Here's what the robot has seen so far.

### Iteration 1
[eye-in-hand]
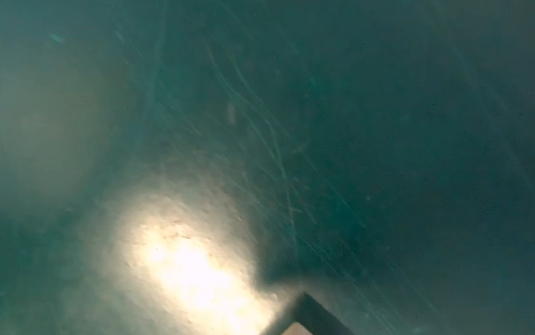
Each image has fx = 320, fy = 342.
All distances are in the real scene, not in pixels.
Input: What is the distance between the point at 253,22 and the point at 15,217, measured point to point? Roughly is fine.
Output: 12 cm
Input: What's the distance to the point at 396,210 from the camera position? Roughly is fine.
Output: 10 cm

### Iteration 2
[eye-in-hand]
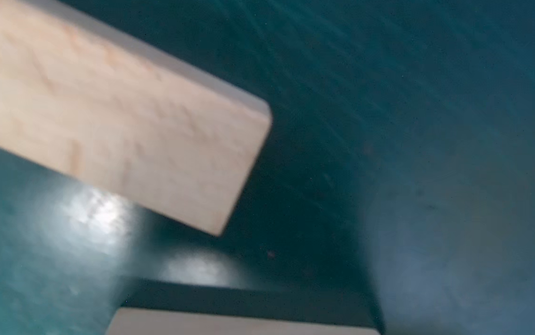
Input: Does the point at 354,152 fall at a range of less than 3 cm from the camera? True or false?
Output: false

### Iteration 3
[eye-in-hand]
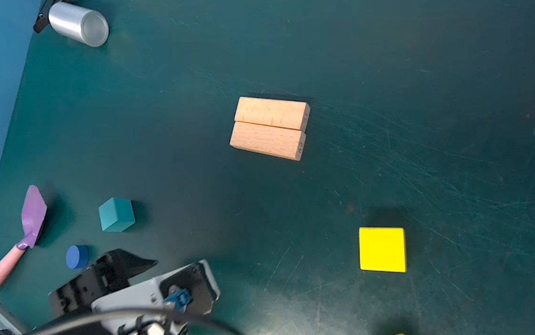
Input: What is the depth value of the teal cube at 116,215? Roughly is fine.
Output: 37 cm
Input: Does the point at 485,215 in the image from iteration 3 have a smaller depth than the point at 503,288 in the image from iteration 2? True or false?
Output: false
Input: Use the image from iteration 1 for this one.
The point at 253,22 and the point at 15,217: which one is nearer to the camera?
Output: the point at 253,22
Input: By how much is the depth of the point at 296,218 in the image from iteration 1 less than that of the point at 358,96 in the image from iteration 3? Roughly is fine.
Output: 20 cm
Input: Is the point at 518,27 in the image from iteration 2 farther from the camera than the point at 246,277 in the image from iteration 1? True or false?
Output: false
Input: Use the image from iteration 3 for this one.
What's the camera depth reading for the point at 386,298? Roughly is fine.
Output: 26 cm
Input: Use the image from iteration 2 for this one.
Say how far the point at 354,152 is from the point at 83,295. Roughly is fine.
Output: 8 cm
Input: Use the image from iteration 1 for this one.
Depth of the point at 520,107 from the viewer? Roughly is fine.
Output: 9 cm
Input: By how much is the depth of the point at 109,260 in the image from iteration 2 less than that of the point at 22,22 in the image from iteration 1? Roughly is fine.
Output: 2 cm
